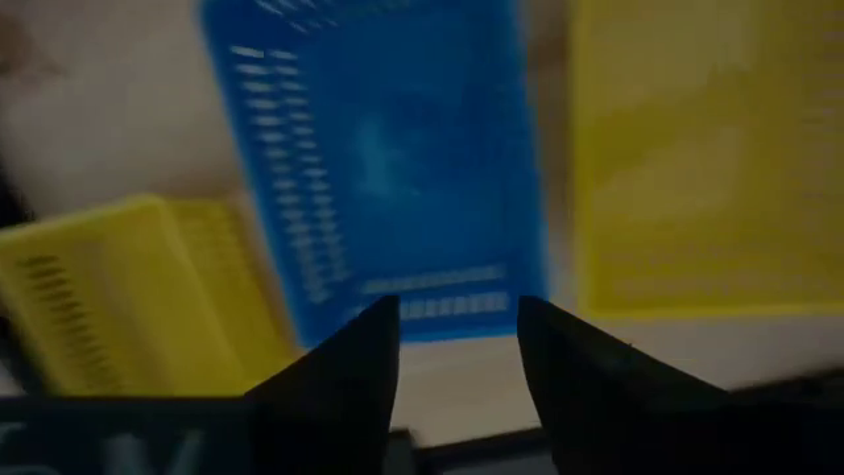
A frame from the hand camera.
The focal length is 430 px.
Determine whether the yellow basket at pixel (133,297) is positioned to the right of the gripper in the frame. No
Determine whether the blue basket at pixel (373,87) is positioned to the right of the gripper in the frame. No
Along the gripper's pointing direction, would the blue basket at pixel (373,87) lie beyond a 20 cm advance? No
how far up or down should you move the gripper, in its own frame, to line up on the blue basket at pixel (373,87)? The up/down move of the end effector in its own frame that lines it up with the blue basket at pixel (373,87) is 5.5 cm up.
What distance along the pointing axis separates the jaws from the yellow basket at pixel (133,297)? Measured along the approach axis, the fingertips are short of the yellow basket at pixel (133,297) by 13.8 cm.
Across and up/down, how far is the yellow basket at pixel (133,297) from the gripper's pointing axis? The in-plane displacement from the gripper axis to the yellow basket at pixel (133,297) amounts to 19.1 cm left and 6.7 cm down.
